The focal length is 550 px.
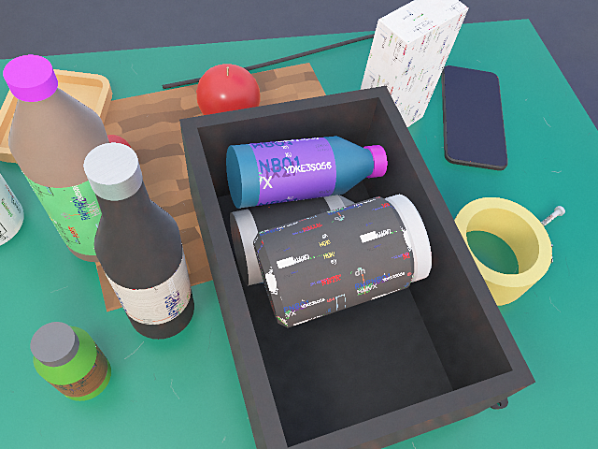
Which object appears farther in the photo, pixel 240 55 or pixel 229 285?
pixel 240 55

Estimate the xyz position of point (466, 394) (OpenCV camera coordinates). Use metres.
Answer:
(0.120, 0.121, 0.385)

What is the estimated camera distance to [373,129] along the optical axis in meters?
0.552

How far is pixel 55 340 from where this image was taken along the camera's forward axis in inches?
16.02

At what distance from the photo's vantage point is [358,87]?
0.690 m

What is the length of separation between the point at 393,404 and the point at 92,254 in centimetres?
31.4

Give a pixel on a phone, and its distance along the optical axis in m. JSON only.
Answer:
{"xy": [473, 119], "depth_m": 0.670}

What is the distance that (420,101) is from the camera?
629mm

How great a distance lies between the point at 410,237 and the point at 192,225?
249 mm

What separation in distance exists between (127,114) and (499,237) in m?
0.443

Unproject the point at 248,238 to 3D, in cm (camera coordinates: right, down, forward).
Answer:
(-4.4, 1.2, 47.1)

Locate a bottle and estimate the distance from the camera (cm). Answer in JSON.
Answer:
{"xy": [70, 361], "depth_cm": 41.4}

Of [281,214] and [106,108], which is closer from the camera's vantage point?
[281,214]

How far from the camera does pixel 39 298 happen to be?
518mm

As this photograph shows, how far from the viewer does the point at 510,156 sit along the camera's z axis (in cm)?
65.6

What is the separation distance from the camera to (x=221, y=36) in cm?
172.2

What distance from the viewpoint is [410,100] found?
0.607 m

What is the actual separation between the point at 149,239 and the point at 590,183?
0.534 meters

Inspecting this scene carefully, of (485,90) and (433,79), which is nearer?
(433,79)
